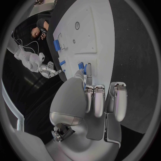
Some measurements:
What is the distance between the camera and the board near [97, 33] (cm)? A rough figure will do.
9 cm
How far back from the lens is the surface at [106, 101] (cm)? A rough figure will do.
19 cm
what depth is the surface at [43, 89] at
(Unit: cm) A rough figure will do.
102 cm
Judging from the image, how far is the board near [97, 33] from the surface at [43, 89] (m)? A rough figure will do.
1.46 m
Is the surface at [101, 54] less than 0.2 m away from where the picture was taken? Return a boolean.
true
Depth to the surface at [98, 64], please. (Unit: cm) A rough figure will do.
14 cm
